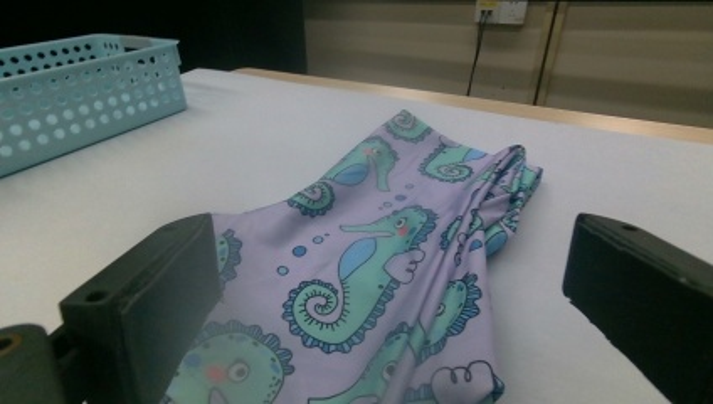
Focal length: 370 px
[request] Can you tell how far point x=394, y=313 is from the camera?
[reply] roughly 17.5 cm
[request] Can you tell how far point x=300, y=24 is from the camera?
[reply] roughly 136.4 cm
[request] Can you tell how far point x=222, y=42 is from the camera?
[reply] roughly 113.6 cm
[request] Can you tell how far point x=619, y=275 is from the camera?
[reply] roughly 7.5 cm
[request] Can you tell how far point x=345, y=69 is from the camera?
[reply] roughly 171.4 cm
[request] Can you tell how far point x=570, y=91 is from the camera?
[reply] roughly 131.8 cm
